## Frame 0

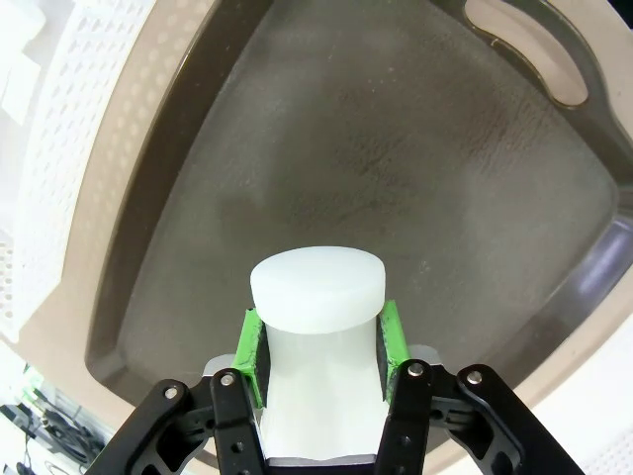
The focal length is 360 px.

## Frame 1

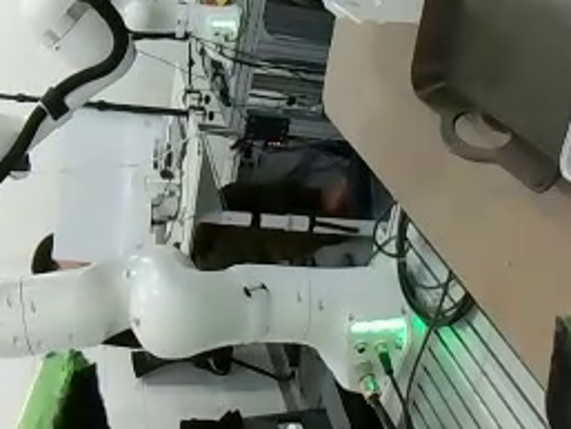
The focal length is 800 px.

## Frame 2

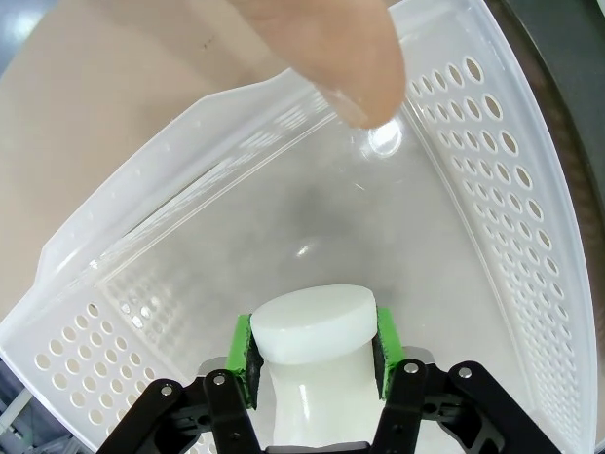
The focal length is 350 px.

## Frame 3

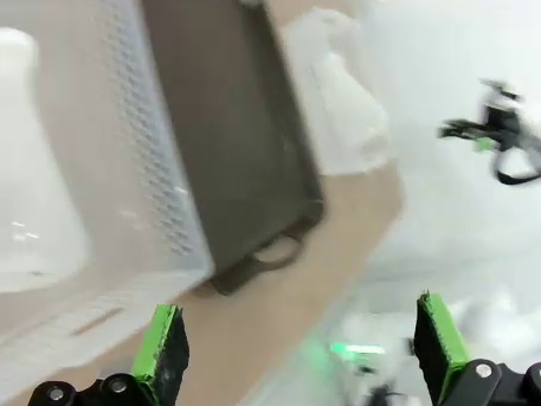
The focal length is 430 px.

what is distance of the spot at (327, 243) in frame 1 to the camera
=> 317.9cm
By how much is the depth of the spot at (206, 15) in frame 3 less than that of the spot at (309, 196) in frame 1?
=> 264.1cm
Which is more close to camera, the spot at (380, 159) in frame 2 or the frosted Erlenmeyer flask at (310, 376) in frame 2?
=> the frosted Erlenmeyer flask at (310, 376) in frame 2
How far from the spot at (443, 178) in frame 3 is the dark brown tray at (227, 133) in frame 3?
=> 154.5cm
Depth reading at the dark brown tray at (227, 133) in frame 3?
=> 50.9cm
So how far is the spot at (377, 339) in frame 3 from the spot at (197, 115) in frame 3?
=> 75.6cm
